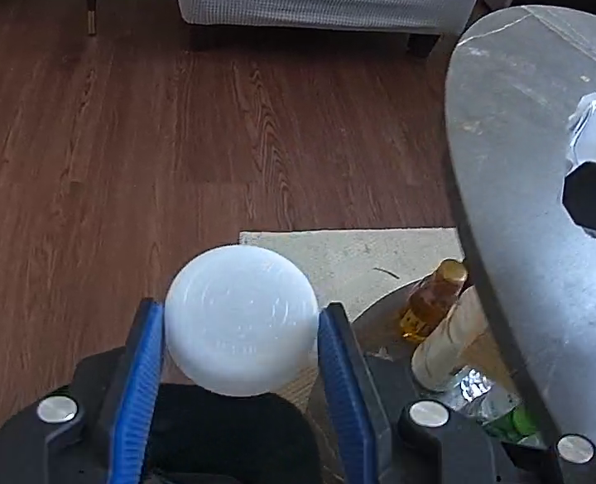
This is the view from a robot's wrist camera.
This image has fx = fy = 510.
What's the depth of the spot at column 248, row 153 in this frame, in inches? Estimated at 36.3 inches.
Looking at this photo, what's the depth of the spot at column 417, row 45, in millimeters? Around 1207 millimeters.
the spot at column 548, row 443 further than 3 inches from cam Yes
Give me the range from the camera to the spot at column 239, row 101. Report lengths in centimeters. Its depth is about 100.6 centimeters.
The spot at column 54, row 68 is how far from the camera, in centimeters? 99.1 centimeters or so.
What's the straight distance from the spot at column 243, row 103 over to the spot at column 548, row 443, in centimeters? Around 94.9 centimeters.
